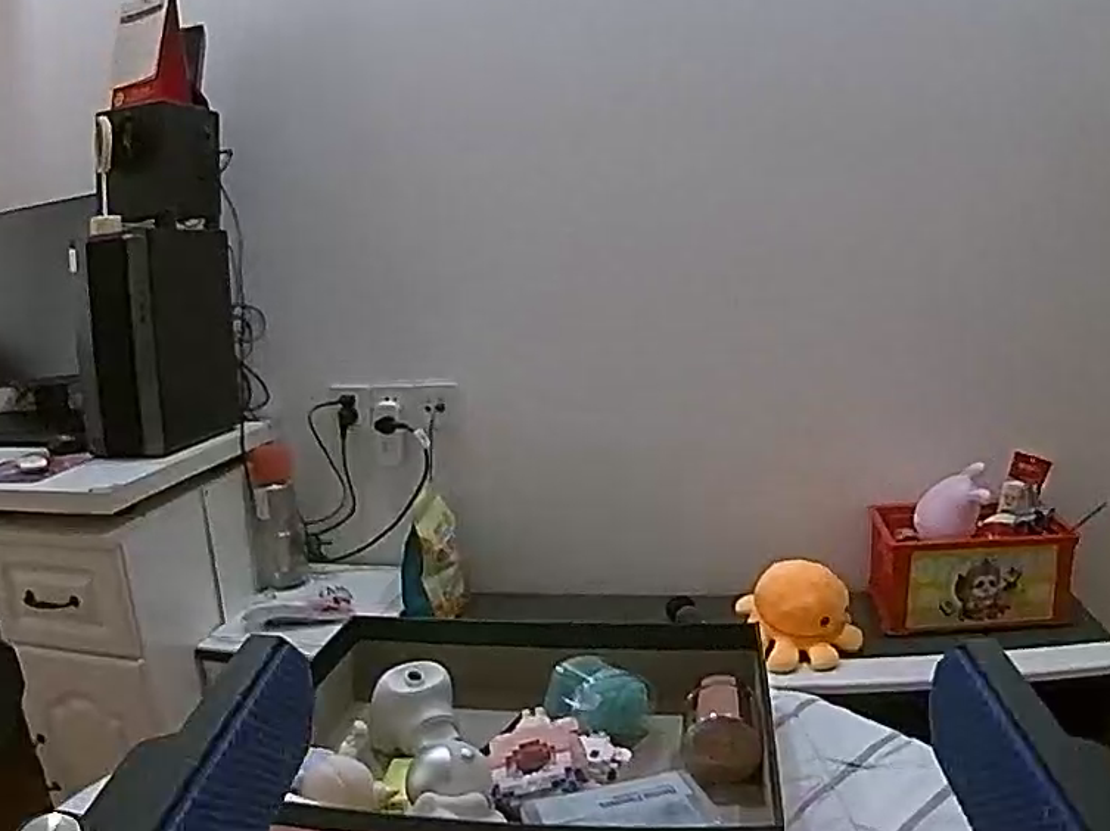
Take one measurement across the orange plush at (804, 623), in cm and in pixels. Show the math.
Actual size ≈ 18.2 cm
Edges: (774, 563), (828, 670)
Apparent size = √((828 − 774)² + (670 − 563)²) = 120 px
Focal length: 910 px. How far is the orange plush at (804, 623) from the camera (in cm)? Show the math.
Distance from the camera = focal length × actual size ÷ apparent size = 910 × 18.2 ÷ 120 = 138.0 cm
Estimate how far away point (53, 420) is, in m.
1.538
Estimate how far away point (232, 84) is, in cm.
157.6
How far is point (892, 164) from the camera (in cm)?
148.9
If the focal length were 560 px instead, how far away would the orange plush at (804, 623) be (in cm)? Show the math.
Distance from the camera = focal length × actual size ÷ apparent size = 560 × 18.2 ÷ 120 = 84.9 cm
